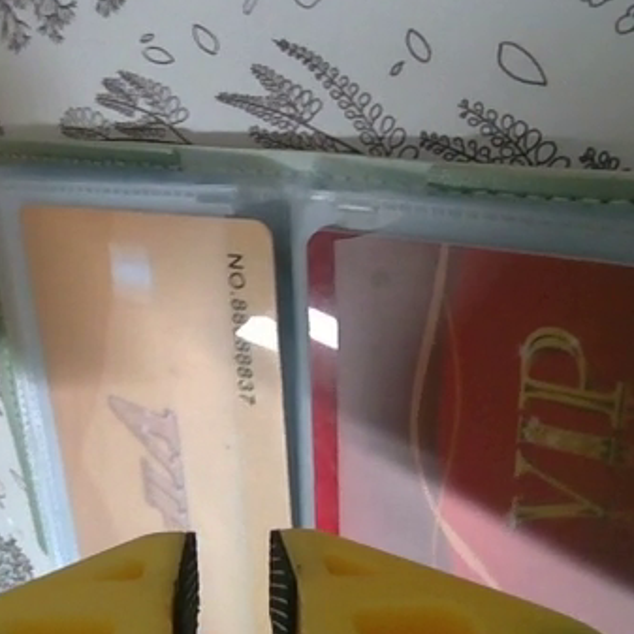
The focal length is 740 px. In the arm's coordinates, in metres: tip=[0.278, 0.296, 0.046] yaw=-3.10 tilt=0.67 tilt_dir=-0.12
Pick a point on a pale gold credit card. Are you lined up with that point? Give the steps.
Pale gold credit card: pixel (155, 303)
Spot straight below the gripper: (348, 460)
Gap right in the image ≈ -0.040 m
Gap up in the image ≈ 0.017 m
Image right, in the arm's axes = (cos(yaw), sin(yaw)) = (cos(-3.10), sin(-3.10)) = (-0.999, -0.042)
Image up, in the arm's axes = (-sin(yaw), cos(yaw)) = (0.042, -0.999)
Move = gap right × image right + gap up × image up = -0.040 × (-0.999, -0.042) + 0.017 × (0.042, -0.999) = (0.041, -0.015) m
Target = tip + move = (0.278, 0.296) + (0.041, -0.015) = (0.319, 0.281) m
Distance to move = √(0.041² + (-0.015)²) = 0.044 m
Lined up (within 0.02 m)? 0.044 ≥ 0.02, so no
